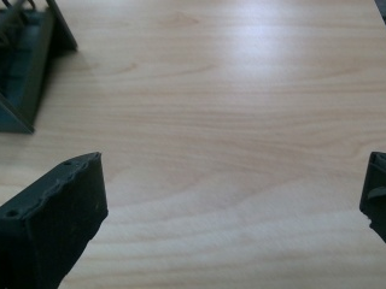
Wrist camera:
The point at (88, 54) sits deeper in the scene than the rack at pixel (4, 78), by 0.05 metres.
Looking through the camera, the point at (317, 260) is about 0.13 metres away.
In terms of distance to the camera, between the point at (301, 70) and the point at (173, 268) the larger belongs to the point at (301, 70).
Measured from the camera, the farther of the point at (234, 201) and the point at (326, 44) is the point at (326, 44).
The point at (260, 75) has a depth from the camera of 0.20 metres.
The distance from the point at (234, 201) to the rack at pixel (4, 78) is 0.17 metres.
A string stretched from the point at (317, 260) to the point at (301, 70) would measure 0.14 metres.
